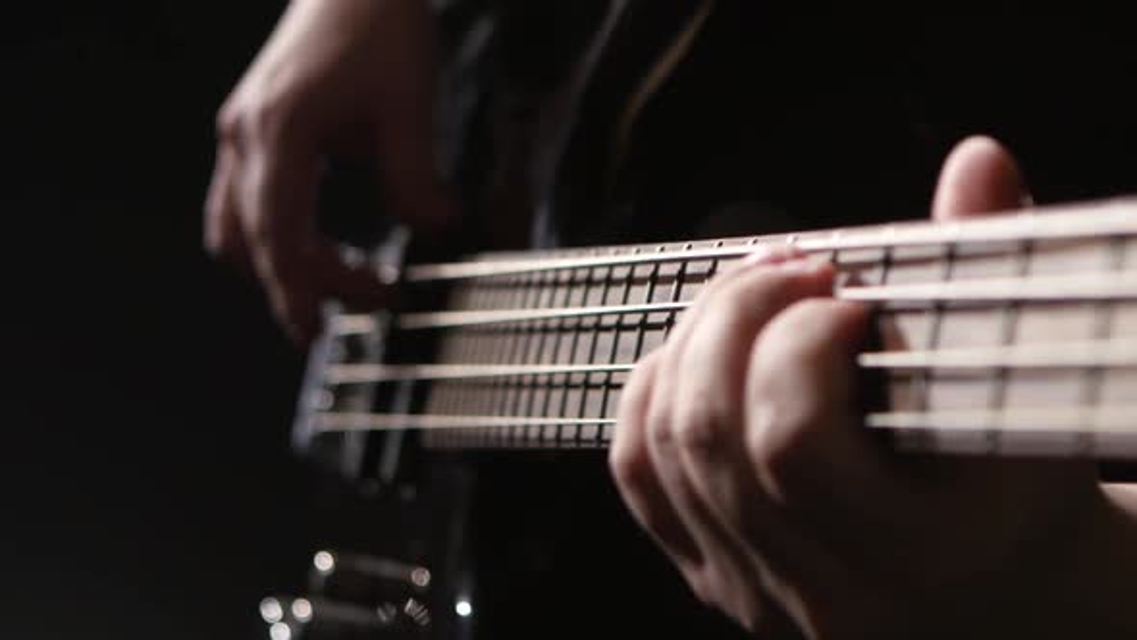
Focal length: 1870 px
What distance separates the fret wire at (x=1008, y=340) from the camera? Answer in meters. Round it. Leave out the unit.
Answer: 0.40
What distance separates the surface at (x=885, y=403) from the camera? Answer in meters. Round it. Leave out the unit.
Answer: 0.42
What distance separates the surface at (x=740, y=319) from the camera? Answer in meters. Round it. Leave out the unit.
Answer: 0.44
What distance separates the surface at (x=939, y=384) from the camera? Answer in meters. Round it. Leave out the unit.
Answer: 0.41
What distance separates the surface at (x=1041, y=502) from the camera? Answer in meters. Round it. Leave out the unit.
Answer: 0.42
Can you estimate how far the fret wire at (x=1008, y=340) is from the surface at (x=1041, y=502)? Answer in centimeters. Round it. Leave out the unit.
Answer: 4
